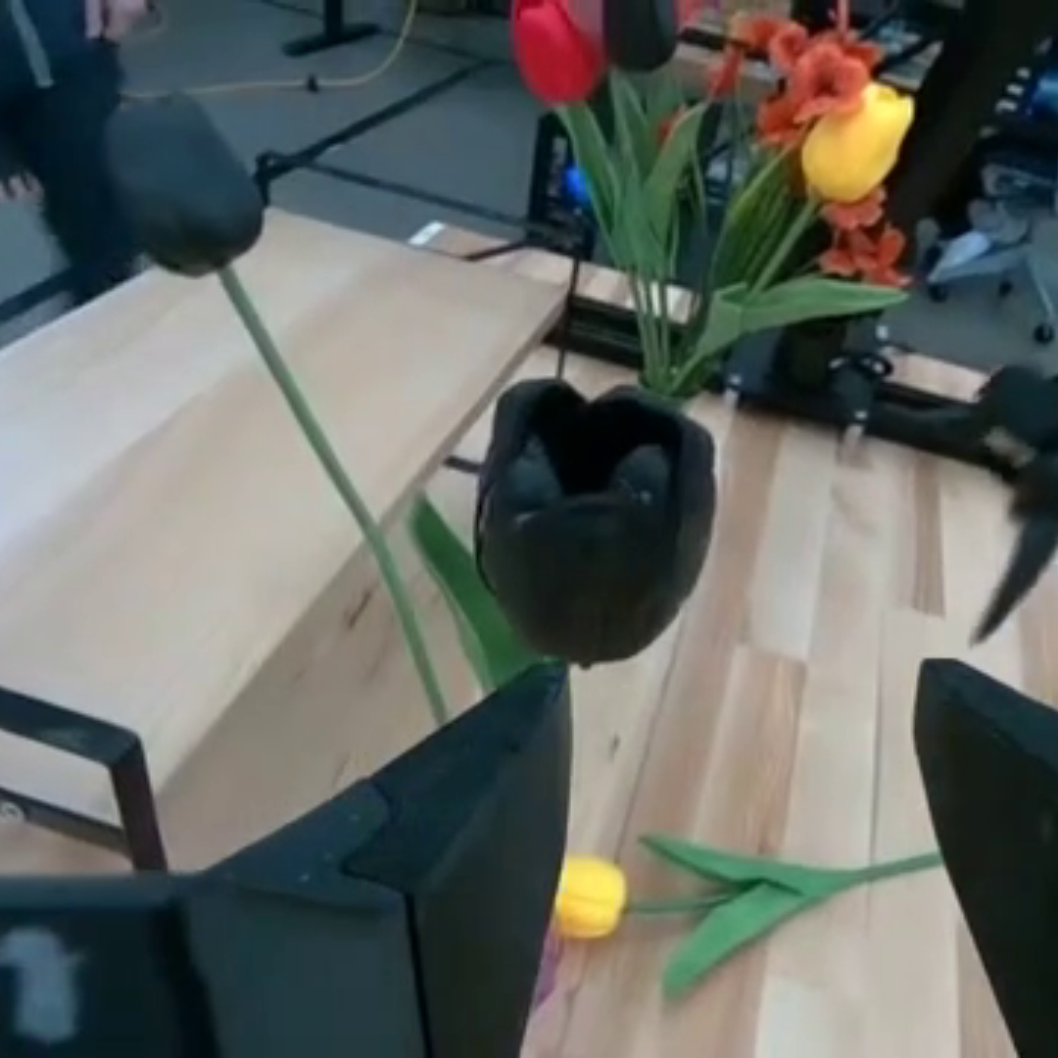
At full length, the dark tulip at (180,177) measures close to 5 cm.
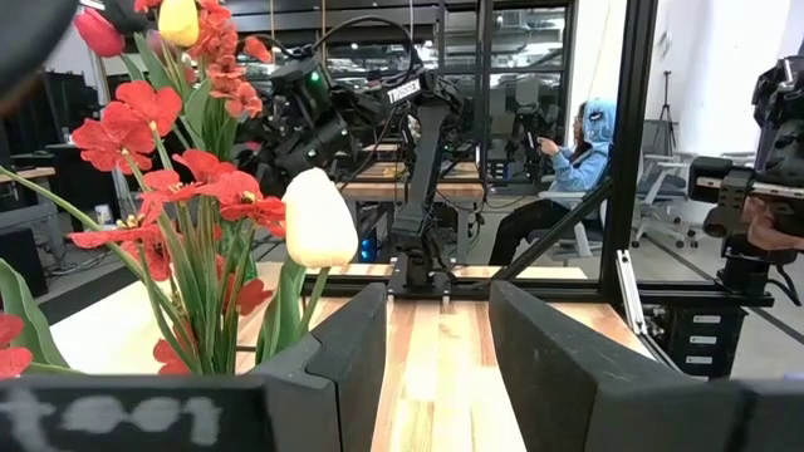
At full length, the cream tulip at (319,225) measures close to 5 cm.
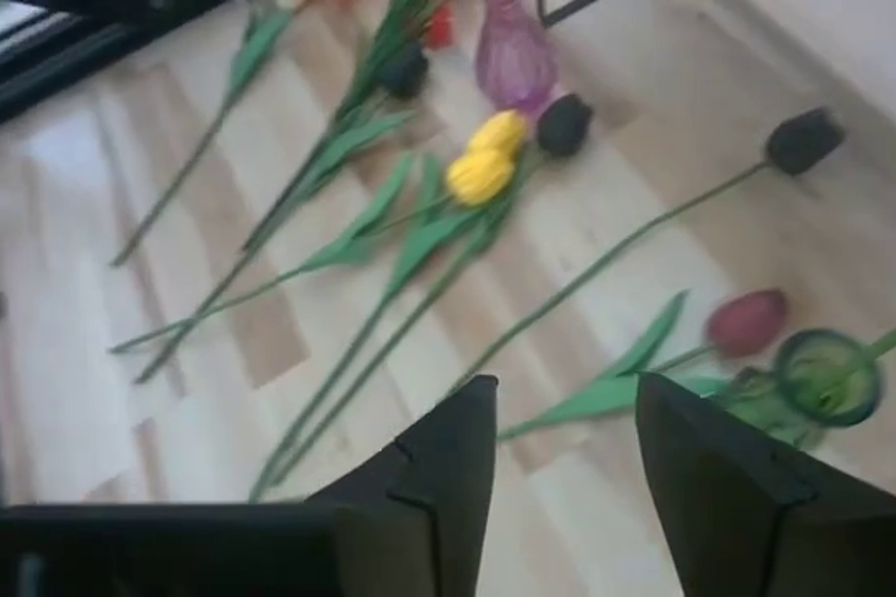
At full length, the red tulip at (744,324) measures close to 5 cm.
